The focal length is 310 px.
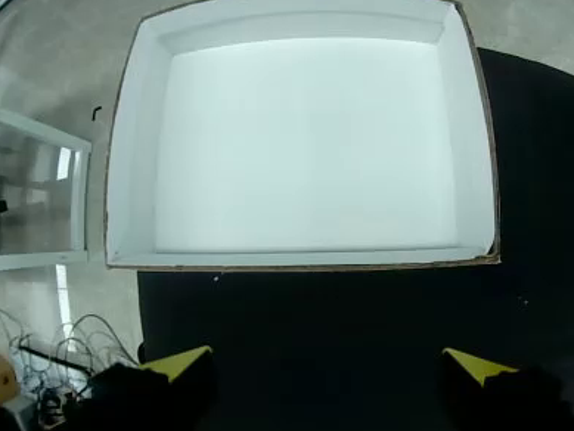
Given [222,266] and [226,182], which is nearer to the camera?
[222,266]

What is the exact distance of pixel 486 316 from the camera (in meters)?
0.32

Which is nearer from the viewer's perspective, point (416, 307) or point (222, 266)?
point (222, 266)

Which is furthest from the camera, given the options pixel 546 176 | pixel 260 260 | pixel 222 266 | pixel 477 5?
pixel 477 5

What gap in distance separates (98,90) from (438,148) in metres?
1.66

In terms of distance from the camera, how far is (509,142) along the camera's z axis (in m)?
0.33

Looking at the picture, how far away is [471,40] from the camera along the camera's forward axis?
248 mm

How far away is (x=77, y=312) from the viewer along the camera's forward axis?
126.6 cm

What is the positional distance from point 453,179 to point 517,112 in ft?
0.52

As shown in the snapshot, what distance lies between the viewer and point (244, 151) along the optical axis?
366 mm

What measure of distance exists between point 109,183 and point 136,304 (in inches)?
44.70

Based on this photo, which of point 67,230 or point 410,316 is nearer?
point 410,316

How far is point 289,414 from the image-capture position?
340 millimetres

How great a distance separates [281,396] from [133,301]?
1.11 metres

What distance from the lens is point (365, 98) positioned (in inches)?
13.81

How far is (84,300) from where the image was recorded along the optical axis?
126.2cm

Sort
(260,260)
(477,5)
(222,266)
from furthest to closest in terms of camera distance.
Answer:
(477,5) → (260,260) → (222,266)

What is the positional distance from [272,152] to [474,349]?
352 millimetres

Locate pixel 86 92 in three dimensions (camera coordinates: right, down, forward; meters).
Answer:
(-1.113, -0.694, 1.349)

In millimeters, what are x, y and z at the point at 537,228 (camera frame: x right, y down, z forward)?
(330, 8, 314)

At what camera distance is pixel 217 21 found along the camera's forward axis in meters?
0.32

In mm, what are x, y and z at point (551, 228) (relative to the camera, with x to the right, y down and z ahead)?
(356, 7, 310)

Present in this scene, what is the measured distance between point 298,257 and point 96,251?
1338 millimetres
